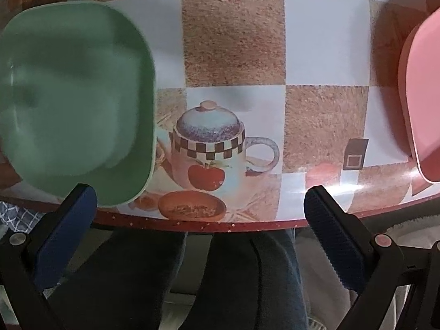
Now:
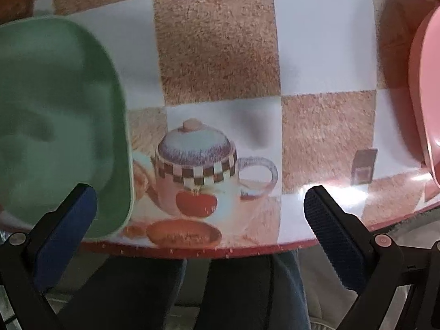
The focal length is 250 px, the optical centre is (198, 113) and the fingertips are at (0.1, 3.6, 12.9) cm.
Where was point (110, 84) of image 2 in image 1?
[140, 65]
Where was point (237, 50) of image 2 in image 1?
[251, 44]
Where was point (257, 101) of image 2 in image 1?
[265, 88]
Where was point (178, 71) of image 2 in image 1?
[199, 58]
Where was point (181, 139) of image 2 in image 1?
[198, 117]
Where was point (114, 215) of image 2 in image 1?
[131, 184]
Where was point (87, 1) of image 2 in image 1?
out of view
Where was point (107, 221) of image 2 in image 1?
[123, 190]
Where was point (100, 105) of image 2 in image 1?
[128, 84]
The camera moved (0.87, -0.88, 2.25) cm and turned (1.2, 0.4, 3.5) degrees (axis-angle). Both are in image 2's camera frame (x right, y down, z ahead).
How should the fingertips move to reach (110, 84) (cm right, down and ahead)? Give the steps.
Match in image 1: (140, 65)
Lens distortion: too large to triangulate
Estimated depth ≈ 14.0 cm
Right of the camera ≈ -5.1 cm
Down from the camera ≈ -1.7 cm
Offset = (right, down, depth) − fingertips = (-5.1, -1.7, 14.0) − (0.1, 3.6, 12.9) = (-5.2, -5.3, 1.1) cm
Between the fingers? no
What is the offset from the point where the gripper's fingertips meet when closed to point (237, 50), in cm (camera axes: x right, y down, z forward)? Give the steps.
Match in image 1: (251, 44)
Lens distortion: small
Without the rotation = (251, 44) rotated by (-1.2, -0.4, -3.5) degrees = (245, 47)
Shift in x = 245 − 237 = 8 px, too small to triangulate
Estimated depth ≈ 12.8 cm
Right of the camera = (x − centre x) × depth ÷ focal length = (237 − 198) × 12.8 ÷ 250 = 2.0 cm
Down from the camera = (y − centre y) × depth ÷ focal length = (50 − 113) × 12.8 ÷ 250 = -3.2 cm
Offset = (right, down, depth) − fingertips = (2.0, -3.2, 12.8) − (0.1, 3.6, 12.9) = (1.9, -6.8, -0.1) cm
Between the fingers? no
